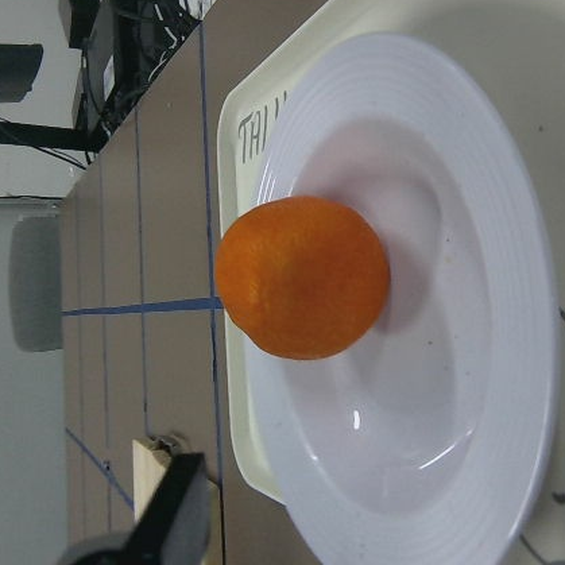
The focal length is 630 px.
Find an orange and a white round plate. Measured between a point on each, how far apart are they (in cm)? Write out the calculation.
Orange: pixel (301, 262), depth ≈ 25.7 cm
White round plate: pixel (406, 442), depth ≈ 27.8 cm
Offset in the image plane ≈ 9.3 cm
Depth offset = 27.8 - 25.7 = 2.1 cm
Straight-line distance = sqrt(offset in the image plane^2 + depth offset^2) = sqrt(9.3^2 + 2.1^2) = 9.5 cm
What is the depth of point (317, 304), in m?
0.261
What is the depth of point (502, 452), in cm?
19.1
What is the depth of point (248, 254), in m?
0.258
